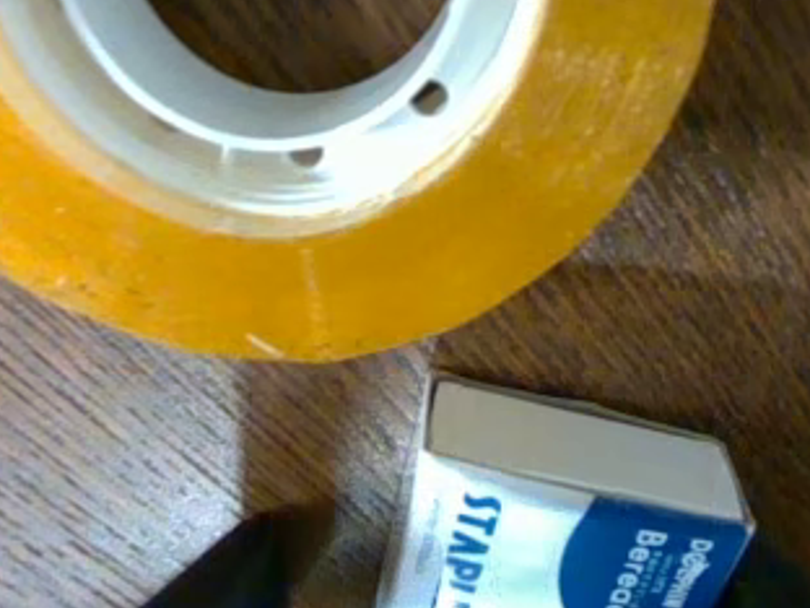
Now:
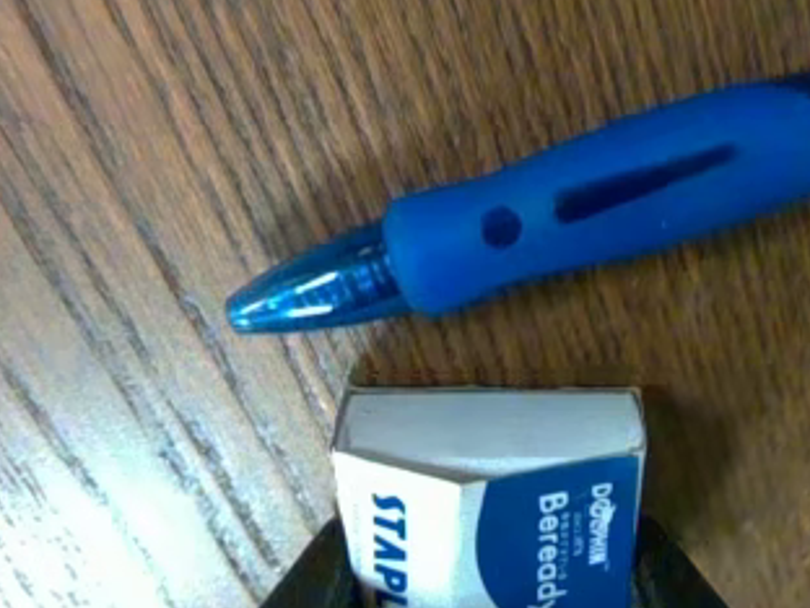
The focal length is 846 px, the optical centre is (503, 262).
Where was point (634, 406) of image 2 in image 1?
on the gripper
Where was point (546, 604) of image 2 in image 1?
moved
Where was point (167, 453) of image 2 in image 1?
out of view
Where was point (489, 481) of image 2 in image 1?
moved
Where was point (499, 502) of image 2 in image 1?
moved
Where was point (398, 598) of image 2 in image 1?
moved
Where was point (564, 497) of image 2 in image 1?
moved
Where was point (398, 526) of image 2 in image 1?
moved
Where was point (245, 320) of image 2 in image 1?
out of view
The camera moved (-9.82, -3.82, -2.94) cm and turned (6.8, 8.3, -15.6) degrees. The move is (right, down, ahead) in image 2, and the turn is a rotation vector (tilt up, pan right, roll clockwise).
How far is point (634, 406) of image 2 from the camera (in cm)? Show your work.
Same point in image 1: it moves with the camera, so can't triangulate
Depth ≈ 8.5 cm
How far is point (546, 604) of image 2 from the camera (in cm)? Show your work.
Same point in image 1: it moved, so can't triangulate
Depth ≈ 7.9 cm
